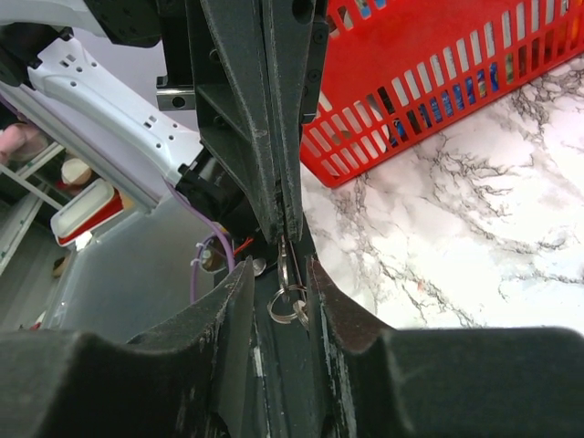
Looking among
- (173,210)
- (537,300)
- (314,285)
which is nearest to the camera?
(314,285)

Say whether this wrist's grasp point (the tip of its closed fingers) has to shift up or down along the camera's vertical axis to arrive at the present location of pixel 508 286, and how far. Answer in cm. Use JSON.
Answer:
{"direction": "down", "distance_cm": 3.6}

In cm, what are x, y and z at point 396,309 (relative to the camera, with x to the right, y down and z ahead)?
(9.9, 8.6, 34.8)

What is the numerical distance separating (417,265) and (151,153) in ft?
1.086

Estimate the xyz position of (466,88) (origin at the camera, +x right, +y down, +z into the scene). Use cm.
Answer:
(20.3, -15.6, 41.9)

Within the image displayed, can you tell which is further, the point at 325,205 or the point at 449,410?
the point at 325,205

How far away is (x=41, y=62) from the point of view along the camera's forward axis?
15.08 inches

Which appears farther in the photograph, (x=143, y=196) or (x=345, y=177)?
(x=143, y=196)

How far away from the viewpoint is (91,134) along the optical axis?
0.681 m

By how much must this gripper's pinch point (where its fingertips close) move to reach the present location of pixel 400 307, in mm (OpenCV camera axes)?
(109, 64, 199)

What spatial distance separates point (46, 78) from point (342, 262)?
387 millimetres

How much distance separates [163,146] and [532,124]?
42.4 cm

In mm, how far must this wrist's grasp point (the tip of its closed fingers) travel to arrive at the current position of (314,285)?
38

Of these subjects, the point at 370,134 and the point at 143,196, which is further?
the point at 143,196

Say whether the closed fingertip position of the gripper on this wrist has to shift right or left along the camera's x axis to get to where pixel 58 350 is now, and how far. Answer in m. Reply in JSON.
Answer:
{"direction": "left", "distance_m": 0.016}

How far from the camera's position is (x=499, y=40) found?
1.244 ft

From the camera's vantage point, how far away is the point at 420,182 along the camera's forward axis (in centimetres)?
43.1

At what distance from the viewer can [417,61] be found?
14.99 inches

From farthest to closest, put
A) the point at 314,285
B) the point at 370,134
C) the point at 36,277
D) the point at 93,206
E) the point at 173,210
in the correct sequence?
1. the point at 36,277
2. the point at 93,206
3. the point at 173,210
4. the point at 370,134
5. the point at 314,285

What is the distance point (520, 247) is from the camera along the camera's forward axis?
32.1cm

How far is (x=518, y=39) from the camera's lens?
384 mm

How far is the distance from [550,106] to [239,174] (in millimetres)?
410

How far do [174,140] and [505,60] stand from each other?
399mm

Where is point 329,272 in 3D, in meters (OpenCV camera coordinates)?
(0.041, 0.060, 0.421)

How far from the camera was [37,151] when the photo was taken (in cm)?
208.4

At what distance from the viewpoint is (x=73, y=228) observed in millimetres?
1818

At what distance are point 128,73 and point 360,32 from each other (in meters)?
0.479
